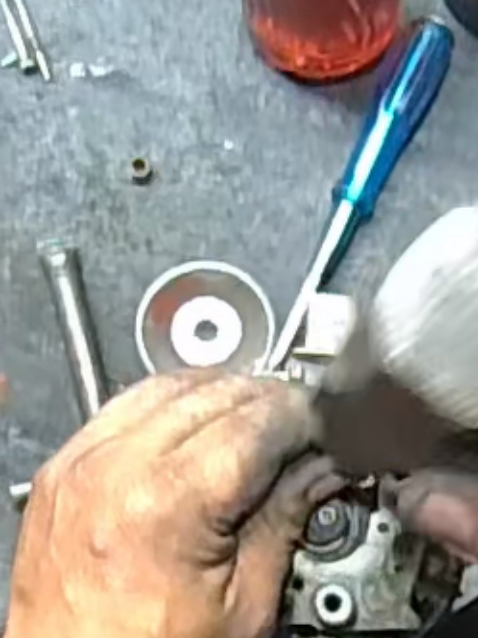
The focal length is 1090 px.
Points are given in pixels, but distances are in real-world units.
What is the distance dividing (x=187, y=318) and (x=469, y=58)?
203mm

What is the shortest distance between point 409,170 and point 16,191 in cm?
20.3

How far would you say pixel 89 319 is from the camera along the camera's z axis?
545 mm

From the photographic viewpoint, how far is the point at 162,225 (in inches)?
21.87

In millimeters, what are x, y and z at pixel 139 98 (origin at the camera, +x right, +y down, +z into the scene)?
(-53, -116, 573)

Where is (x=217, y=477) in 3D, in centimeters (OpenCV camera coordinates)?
(-0.6, 4.7, 32.6)

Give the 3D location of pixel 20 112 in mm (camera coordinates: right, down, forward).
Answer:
(-116, -109, 569)

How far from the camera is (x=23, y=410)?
0.545 metres

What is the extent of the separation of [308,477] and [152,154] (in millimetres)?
261

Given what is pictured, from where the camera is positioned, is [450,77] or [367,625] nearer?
[367,625]

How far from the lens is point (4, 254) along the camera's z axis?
0.556 meters

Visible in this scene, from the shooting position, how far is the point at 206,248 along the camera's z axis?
1.815 ft

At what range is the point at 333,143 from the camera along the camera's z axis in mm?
567

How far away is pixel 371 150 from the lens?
0.546 m

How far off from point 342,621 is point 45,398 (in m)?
0.226

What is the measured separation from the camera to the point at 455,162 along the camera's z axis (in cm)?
56.6

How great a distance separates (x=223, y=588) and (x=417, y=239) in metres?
0.267

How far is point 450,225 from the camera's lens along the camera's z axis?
21.79 inches

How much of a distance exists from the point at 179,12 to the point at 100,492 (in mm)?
336
